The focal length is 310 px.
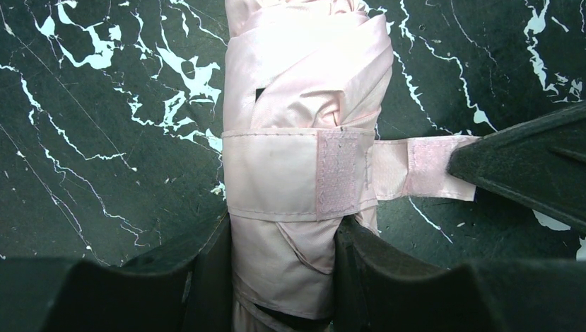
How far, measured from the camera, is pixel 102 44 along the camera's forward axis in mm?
153

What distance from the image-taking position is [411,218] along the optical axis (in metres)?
0.162

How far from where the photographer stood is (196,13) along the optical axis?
15.5 centimetres

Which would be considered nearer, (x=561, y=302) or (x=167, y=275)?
(x=561, y=302)

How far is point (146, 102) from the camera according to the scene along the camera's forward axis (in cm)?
15.5

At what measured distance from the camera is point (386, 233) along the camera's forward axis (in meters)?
0.162

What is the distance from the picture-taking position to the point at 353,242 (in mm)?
93

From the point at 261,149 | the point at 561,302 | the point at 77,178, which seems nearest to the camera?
the point at 561,302

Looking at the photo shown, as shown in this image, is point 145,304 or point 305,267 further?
point 305,267

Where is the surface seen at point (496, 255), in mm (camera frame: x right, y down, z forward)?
(109, 48, 164)

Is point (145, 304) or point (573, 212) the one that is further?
point (573, 212)

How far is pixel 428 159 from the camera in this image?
145 mm

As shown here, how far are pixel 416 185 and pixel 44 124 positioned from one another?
0.191 metres

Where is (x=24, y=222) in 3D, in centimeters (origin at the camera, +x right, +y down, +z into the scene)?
(-14.0, 2.9, 15.4)

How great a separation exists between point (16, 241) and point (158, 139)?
92mm

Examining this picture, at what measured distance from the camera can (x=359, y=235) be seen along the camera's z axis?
0.099 metres

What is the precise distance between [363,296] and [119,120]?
14.4 cm

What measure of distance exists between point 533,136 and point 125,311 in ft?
0.465

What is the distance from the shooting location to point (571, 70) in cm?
16.3

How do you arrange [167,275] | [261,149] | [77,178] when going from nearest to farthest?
[167,275] < [261,149] < [77,178]

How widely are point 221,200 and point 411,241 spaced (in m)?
0.102

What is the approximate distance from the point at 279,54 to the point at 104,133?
0.108 metres

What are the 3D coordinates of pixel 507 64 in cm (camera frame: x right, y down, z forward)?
(11.2, -5.3, 16.1)
